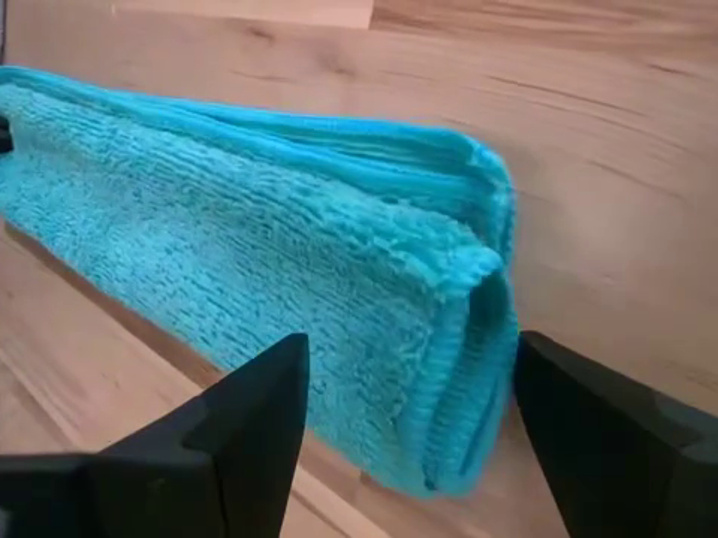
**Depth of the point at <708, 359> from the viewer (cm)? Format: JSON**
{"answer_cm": 8.8}

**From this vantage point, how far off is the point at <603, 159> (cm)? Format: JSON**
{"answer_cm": 9.5}

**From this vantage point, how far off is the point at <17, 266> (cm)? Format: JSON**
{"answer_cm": 28.3}

